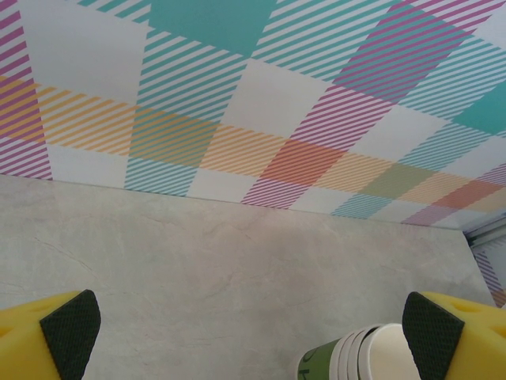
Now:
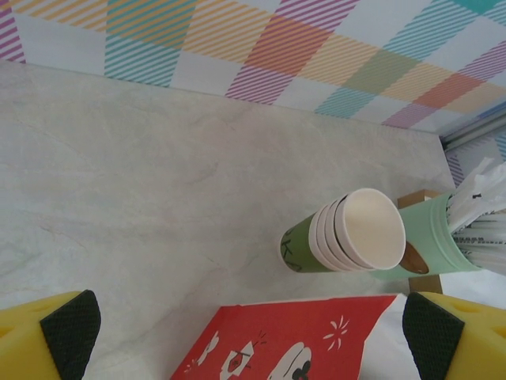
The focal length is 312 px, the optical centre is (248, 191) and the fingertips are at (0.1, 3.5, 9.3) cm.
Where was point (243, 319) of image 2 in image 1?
out of view
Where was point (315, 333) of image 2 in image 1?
out of view
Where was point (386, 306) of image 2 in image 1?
out of view
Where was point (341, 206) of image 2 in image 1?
[367, 342]
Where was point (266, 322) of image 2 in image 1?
out of view
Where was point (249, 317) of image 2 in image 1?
out of view
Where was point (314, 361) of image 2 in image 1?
out of view
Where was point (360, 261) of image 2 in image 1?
out of view
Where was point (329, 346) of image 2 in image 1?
out of view
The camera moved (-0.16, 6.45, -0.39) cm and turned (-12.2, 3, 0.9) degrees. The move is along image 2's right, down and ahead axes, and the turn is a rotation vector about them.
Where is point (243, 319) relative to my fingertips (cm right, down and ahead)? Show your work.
Same point in image 1: out of view, so can't triangulate
Estimated depth ≈ 29.3 cm
Right of the camera = (x − centre x) × depth ÷ focal length = (243 − 248) × 29.3 ÷ 312 = -0.5 cm
Down from the camera = (y − centre y) × depth ÷ focal length = (319 − 191) × 29.3 ÷ 312 = 12.0 cm
Offset = (right, down, depth) − fingertips = (-0.5, 12.0, 29.3) − (0.1, 3.5, 9.3) = (-0.6, 8.5, 20.0) cm
Between the fingers? no
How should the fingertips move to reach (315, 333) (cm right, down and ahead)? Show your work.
Same point in image 1: out of view, so can't triangulate
Estimated depth ≈ 18.9 cm
Right of the camera = (x − centre x) × depth ÷ focal length = (315 − 248) × 18.9 ÷ 312 = 4.1 cm
Down from the camera = (y − centre y) × depth ÷ focal length = (333 − 191) × 18.9 ÷ 312 = 8.6 cm
Offset = (right, down, depth) − fingertips = (4.1, 8.6, 18.9) − (0.1, 3.5, 9.3) = (4.0, 5.1, 9.6) cm
Between the fingers? no
